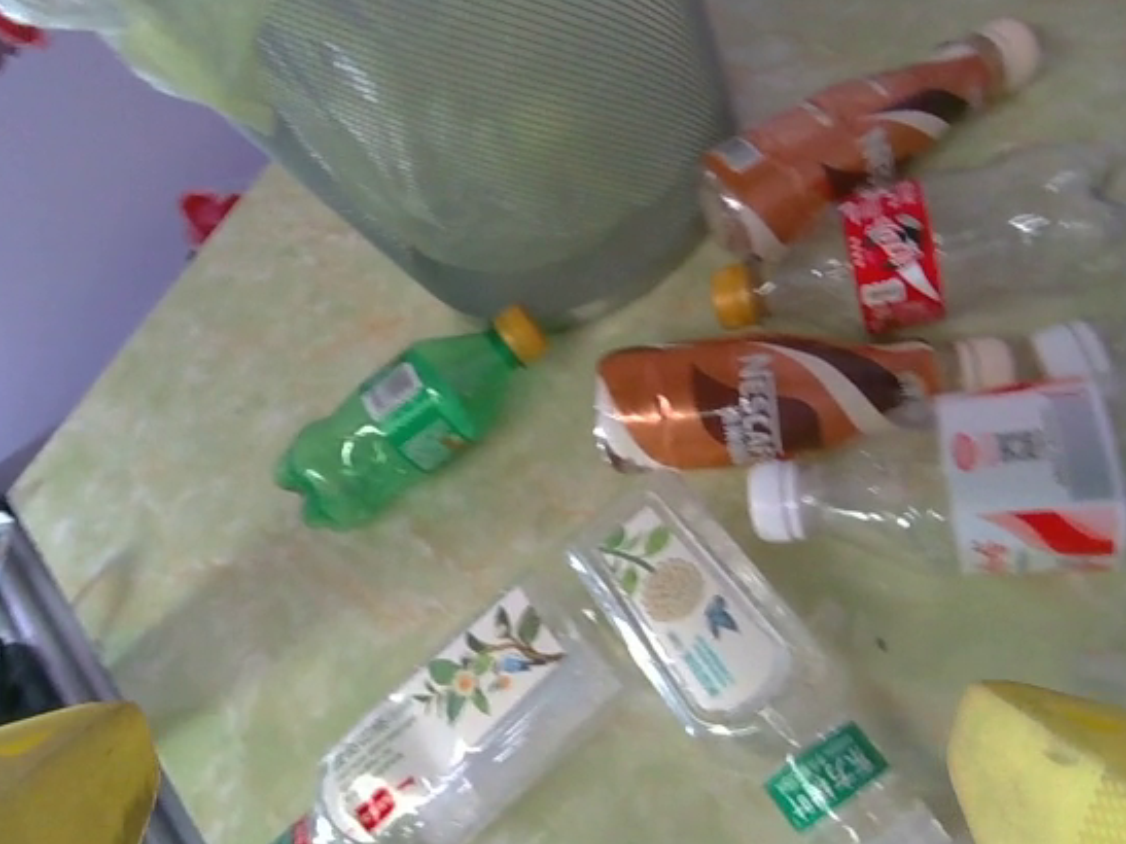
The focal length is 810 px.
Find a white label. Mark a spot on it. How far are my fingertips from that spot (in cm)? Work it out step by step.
Where the fingertips would meet: at (549, 731), depth: about 9.3 cm
White label: at (1030, 458), depth: about 25.9 cm
Ahead = object depth - fingertip depth = 25.9 - 9.3 = 16.6 cm
Right of the fingertips: about 16.0 cm
Down from the fingertips: about -2.3 cm
Total distance = sqrt(ahead^2 + right^2 + down^2) = sqrt(16.6^2 + 16.0^2 + (-2.3)^2) = 23.2 cm
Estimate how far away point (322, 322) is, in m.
0.561
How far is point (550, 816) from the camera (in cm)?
34.0
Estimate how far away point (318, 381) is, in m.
0.535
